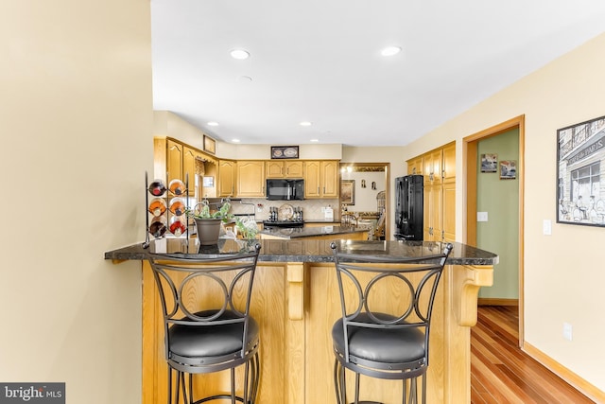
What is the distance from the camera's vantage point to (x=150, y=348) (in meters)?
1.69

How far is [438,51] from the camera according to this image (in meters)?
2.29

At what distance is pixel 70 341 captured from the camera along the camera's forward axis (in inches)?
46.4

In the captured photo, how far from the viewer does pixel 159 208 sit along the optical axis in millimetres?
1659

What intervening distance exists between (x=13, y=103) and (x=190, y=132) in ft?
12.0

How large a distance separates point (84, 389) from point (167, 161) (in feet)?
9.58

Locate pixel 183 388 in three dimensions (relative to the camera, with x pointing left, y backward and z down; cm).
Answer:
(53, -133, 83)

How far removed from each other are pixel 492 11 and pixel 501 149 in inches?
101

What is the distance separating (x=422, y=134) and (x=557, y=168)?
9.41 ft

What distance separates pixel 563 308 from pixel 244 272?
263 cm

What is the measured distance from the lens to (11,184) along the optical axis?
3.09 ft

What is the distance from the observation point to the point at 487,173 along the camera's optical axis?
388 cm

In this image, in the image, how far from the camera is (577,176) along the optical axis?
87.2 inches

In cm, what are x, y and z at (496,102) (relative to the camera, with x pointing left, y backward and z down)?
(-206, -316, -105)

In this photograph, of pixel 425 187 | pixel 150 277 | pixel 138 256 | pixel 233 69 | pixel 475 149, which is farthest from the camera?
pixel 425 187

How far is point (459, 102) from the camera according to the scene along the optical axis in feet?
11.4

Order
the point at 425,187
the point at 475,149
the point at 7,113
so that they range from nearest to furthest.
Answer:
the point at 7,113
the point at 475,149
the point at 425,187

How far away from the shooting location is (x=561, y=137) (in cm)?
236

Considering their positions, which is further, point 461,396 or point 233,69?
point 233,69

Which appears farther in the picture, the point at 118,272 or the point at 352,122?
the point at 352,122

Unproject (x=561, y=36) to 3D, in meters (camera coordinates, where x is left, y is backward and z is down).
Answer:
(-1.81, -2.07, -1.15)

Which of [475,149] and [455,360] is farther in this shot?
[475,149]

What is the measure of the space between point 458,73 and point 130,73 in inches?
103
